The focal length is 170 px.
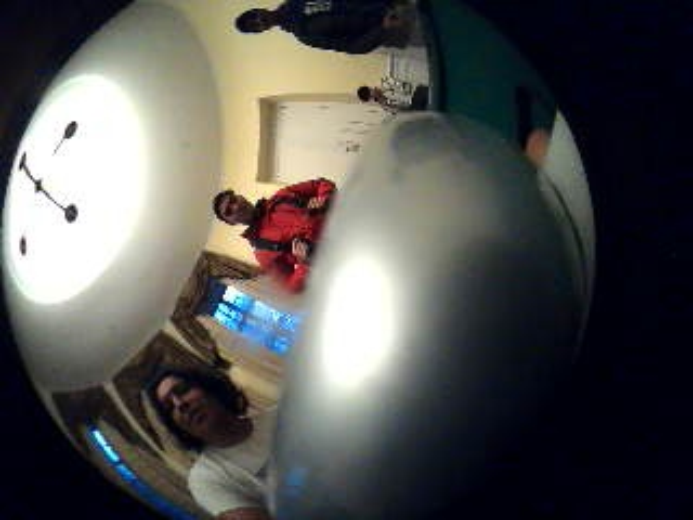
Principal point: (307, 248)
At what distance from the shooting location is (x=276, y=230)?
92.5cm

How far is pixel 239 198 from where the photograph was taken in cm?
97.1

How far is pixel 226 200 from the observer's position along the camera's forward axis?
3.091ft

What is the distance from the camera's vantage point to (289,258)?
0.94 meters
